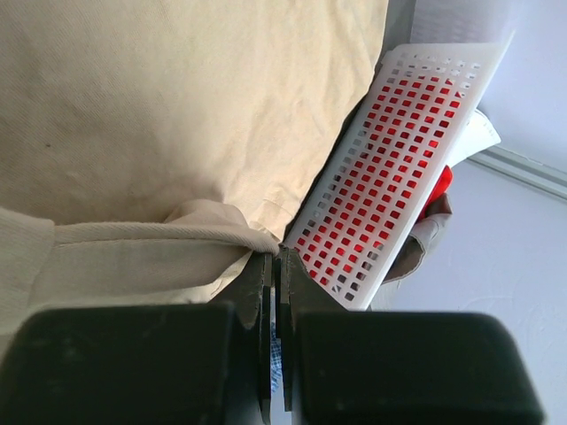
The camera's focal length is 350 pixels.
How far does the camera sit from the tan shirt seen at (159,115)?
Looks like 139mm.
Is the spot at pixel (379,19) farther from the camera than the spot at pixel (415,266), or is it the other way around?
Farther: the spot at pixel (415,266)
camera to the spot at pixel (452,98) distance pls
Close to 315mm.
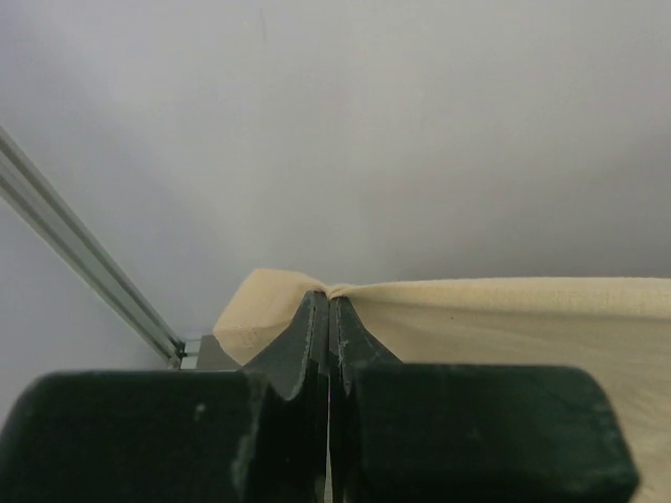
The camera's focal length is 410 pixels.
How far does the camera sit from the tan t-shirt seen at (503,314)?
Looks like 146mm.
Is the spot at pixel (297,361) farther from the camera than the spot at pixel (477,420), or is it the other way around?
Farther: the spot at pixel (297,361)
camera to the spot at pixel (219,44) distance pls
Close to 317mm.
